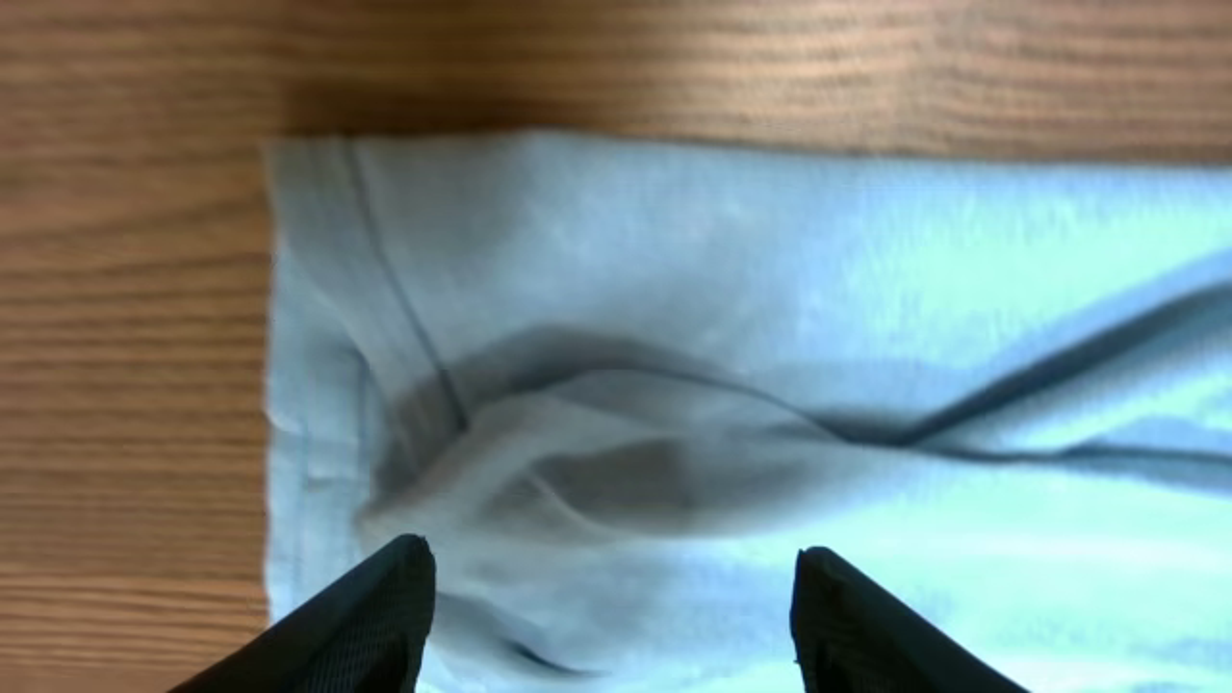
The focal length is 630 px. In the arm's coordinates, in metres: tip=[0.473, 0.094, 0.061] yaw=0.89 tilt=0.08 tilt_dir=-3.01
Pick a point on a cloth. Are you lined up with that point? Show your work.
Cloth: pixel (661, 362)
Where the gripper would land: (628, 392)
Gap right in the image ≈ 0.008 m
Gap up in the image ≈ 0.005 m
Image right, in the arm's axes = (cos(yaw), sin(yaw)) = (cos(0.89), sin(0.89)) = (0.629, 0.777)
Image up, in the arm's axes = (-sin(yaw), cos(yaw)) = (-0.777, 0.629)
Move = gap right * image right + gap up * image up = 0.008 * (0.629, 0.777) + 0.005 * (-0.777, 0.629) = (0.001, 0.009) m
New position = tip + move = (0.473, 0.094) + (0.001, 0.009) = (0.474, 0.103) m
Length of the move = sqrt(0.001^2 + 0.009^2) = 0.009 m
Lined up (within 0.02 m)? 0.009 < 0.02, so yes
